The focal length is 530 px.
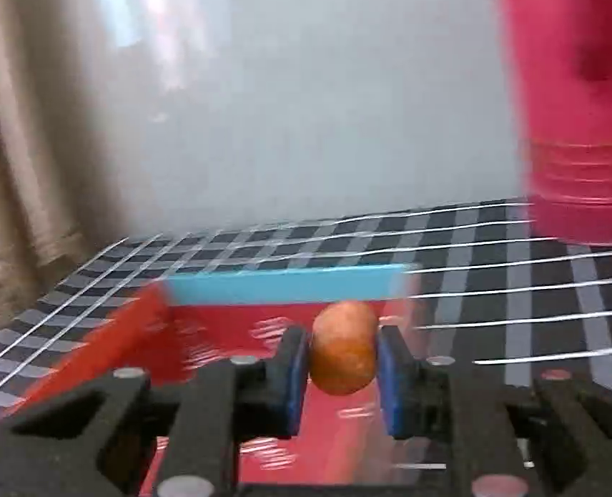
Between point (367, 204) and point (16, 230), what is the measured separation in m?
0.44

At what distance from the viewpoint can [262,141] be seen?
57.0 cm

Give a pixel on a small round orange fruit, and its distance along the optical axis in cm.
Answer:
(345,347), 13.8 cm

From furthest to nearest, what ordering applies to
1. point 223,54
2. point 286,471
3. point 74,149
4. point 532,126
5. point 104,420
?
point 74,149 → point 223,54 → point 532,126 → point 286,471 → point 104,420

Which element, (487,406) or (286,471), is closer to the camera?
(487,406)

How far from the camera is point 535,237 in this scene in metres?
0.39

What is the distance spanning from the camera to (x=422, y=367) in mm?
107

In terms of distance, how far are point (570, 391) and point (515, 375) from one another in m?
0.19

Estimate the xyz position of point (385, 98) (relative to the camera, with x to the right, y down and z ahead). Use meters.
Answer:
(0.077, -0.147, 0.505)

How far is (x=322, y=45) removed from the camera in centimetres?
50.7

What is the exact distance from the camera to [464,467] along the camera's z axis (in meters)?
0.07

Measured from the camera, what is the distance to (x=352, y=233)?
1.627 ft

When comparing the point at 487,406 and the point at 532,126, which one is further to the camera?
the point at 532,126

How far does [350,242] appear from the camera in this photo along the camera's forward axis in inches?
18.78

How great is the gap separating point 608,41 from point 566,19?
34 mm

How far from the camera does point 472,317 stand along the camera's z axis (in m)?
0.32

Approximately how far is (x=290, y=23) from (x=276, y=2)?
27mm

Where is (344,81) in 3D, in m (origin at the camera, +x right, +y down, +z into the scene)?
(0.038, -0.166, 0.513)

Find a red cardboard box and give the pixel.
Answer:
(215, 356)
